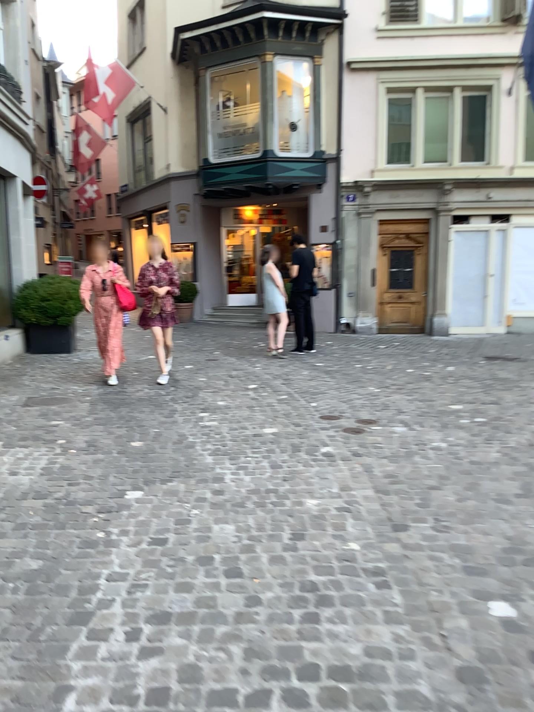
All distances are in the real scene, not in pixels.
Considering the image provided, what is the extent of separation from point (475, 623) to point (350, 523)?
3.09ft

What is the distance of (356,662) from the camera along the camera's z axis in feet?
6.50

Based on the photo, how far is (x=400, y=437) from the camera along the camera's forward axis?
4.60 metres

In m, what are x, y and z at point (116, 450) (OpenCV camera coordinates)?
(-1.06, 0.73, 4.20)

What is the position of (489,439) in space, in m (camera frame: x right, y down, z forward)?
(1.69, 0.69, 4.46)

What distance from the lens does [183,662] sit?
1.97 meters

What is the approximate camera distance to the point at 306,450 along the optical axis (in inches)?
168

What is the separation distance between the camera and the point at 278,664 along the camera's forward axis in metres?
1.96

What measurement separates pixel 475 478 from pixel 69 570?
7.95 ft

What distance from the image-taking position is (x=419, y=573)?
2547 millimetres

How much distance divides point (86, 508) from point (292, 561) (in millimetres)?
1214

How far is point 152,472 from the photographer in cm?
376

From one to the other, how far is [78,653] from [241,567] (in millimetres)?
798

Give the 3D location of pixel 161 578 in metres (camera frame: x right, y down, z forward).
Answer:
(-0.44, 0.97, 2.48)

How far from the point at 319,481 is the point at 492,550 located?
1176 mm

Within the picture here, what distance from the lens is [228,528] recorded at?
2.98 m

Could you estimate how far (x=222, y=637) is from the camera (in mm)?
2105
